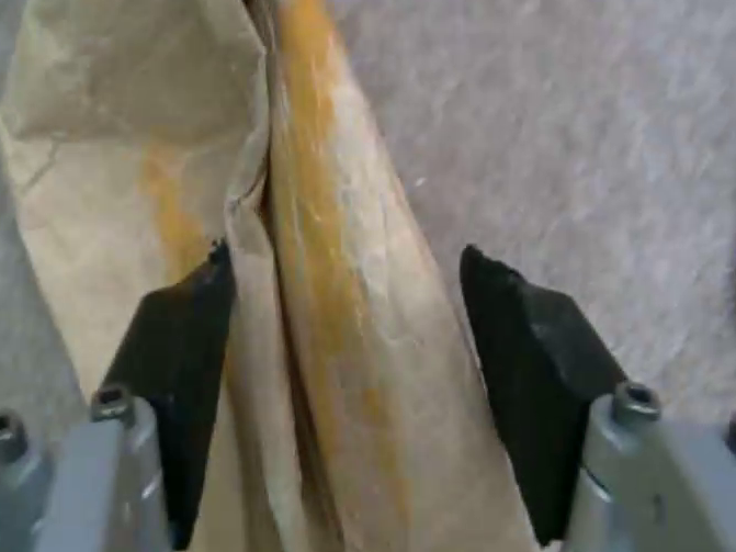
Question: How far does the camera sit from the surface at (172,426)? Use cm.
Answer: It's roughly 8.2 centimetres from the lens.

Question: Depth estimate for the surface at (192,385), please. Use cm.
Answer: I'd say 8.9 centimetres.

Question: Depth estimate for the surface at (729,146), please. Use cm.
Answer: Roughly 19.6 centimetres.

